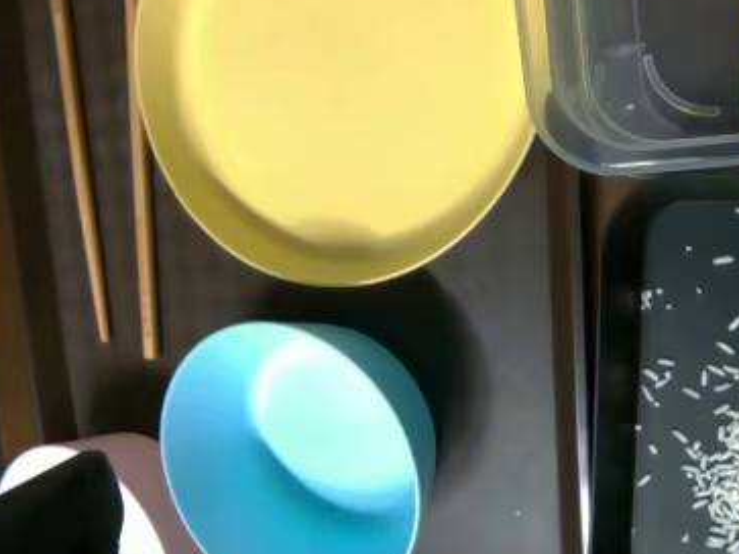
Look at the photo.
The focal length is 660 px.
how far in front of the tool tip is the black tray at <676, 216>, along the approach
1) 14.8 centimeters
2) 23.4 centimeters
1
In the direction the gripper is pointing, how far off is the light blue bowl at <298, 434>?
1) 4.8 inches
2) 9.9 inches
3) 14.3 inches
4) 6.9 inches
4
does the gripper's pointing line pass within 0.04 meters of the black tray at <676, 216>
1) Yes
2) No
2
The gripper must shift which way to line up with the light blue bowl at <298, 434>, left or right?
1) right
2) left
2
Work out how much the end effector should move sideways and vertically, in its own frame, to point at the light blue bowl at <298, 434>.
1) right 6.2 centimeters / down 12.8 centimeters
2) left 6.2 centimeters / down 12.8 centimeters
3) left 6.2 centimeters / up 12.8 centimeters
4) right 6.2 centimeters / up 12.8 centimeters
2
